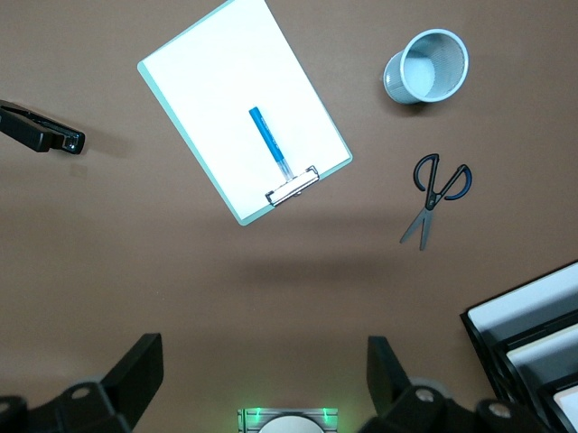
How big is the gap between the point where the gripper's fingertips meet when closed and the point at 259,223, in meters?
0.442

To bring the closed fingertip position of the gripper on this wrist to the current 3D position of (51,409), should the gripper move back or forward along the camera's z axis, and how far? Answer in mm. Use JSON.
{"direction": "back", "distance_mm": 62}

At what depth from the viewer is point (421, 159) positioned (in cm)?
57.2

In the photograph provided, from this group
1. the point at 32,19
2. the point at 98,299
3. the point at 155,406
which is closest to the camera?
the point at 32,19

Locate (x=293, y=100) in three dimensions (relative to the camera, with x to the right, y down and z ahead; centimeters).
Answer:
(0.5, -18.7, 55.6)

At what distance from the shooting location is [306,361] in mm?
654

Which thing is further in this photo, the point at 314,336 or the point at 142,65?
the point at 314,336

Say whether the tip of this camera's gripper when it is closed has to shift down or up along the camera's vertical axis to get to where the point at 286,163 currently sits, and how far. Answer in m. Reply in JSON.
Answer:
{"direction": "up", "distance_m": 0.149}

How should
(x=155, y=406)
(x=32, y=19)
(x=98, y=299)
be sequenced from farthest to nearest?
(x=155, y=406)
(x=98, y=299)
(x=32, y=19)

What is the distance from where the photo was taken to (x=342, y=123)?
0.564 m

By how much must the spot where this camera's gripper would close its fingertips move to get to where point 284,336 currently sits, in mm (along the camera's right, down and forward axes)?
(-1, 160, 480)

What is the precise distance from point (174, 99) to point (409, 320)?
1.826 feet

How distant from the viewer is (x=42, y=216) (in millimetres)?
604

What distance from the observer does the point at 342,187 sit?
0.585m

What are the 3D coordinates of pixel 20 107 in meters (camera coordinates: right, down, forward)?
(-0.439, -0.179, 0.562)

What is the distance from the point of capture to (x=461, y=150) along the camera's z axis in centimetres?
56.8

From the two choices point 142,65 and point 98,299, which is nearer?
point 142,65

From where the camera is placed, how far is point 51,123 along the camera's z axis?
562mm

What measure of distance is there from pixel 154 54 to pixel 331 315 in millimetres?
528

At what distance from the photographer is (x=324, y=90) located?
21.81 inches

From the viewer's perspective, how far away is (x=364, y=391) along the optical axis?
26.18 inches

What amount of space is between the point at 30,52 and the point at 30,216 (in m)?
0.268

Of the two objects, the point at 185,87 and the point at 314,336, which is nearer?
the point at 185,87

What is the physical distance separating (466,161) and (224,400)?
2.039 feet

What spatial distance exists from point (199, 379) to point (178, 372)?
0.042 metres

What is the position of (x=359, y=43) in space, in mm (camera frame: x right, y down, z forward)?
(107, -271, 538)

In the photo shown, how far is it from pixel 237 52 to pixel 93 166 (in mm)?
305
